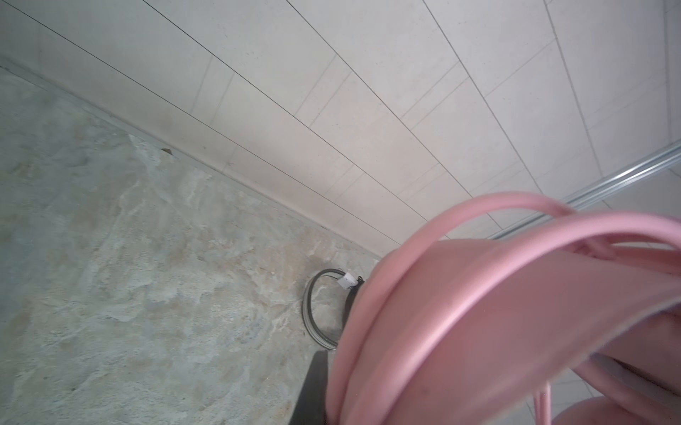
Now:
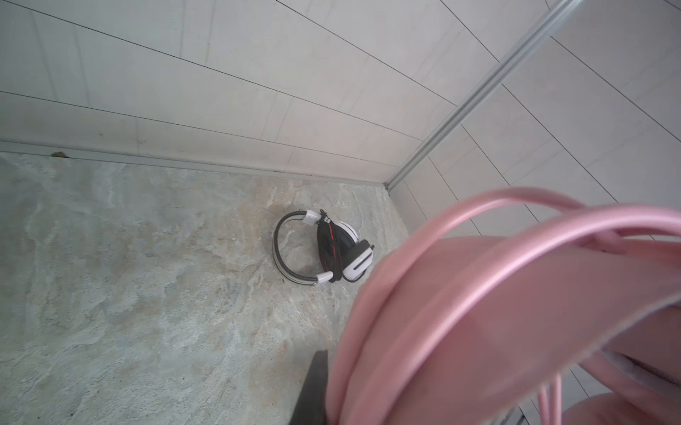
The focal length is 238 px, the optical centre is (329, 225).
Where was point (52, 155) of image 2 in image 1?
[163, 149]
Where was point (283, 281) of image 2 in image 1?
[304, 333]
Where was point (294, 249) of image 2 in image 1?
[321, 305]
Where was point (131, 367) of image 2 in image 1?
[144, 362]
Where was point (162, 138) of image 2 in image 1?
[247, 167]
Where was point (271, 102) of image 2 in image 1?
[345, 169]
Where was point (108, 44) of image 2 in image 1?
[250, 91]
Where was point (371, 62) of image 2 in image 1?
[437, 167]
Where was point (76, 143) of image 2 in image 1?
[183, 147]
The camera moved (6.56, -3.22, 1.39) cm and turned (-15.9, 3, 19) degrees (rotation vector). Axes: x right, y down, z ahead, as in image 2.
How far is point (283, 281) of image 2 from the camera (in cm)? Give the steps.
Match in image 1: (304, 333)
Lens distortion: small, but non-square pixels can throw off triangulation
Estimated depth ≈ 49.8 cm
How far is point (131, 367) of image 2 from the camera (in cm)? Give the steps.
Match in image 1: (144, 362)
Lens distortion: small, but non-square pixels can throw off triangulation
Estimated depth ≈ 31.8 cm
